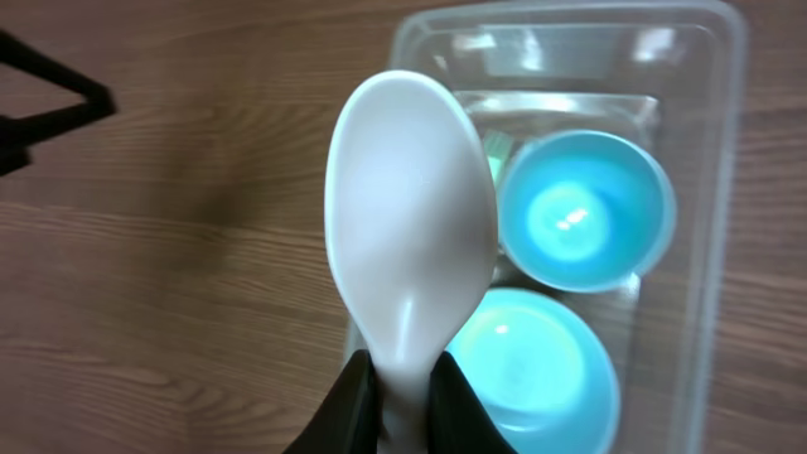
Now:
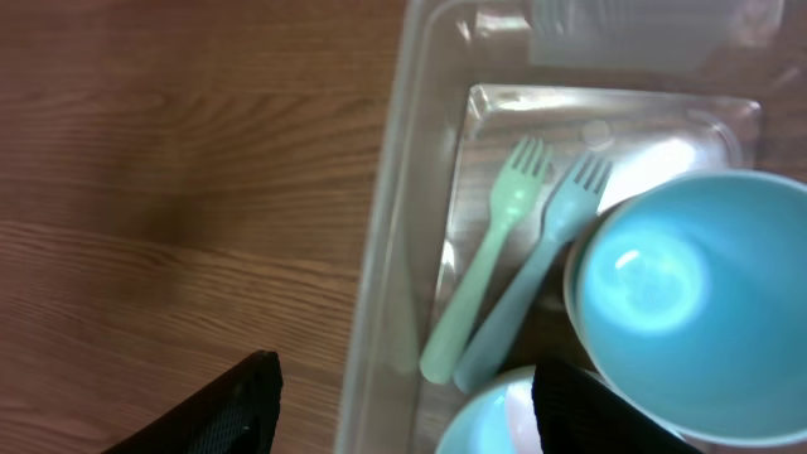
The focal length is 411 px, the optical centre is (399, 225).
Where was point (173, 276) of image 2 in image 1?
[221, 249]
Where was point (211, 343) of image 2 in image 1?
[251, 300]
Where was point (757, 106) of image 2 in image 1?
[654, 101]
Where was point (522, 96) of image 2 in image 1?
[487, 99]
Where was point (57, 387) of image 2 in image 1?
[128, 343]
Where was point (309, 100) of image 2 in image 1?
[328, 108]
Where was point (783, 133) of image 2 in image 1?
[676, 120]
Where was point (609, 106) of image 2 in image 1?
[552, 104]
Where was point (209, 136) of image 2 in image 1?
[250, 139]
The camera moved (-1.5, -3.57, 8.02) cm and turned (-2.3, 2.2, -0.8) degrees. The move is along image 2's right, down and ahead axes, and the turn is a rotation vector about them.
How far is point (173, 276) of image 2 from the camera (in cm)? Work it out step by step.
Same point in image 1: (221, 249)
Lens distortion: small
Corrected for the turn = (221, 249) rotated by (2.3, -2.2, 0.8) degrees = (202, 230)
Disparity in y = 230 - 276 = -46 px
Pixels from centre = 230 - 225 = 5 px
Depth = (focal length * move down - pixels from centre * move ahead) / disparity = (411 * (-3.57) - 5 * 8.02) / (-46) = (-1467.27 - 40.1) / (-46) = -1507.37 / (-46) = 32.8 cm
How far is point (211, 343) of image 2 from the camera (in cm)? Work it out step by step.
Same point in image 1: (251, 300)
Lens distortion: small
Corrected for the turn = (251, 300) rotated by (2.3, -2.2, 0.8) degrees = (233, 282)
Disparity in y = 282 - 343 = -61 px
Pixels from centre = 282 - 225 = 57 px
Depth = (focal length * move down - pixels from centre * move ahead) / disparity = (411 * (-3.57) - 57 * 8.02) / (-61) = (-1467.27 - 457.14) / (-61) = -1924.41 / (-61) = 31.5 cm
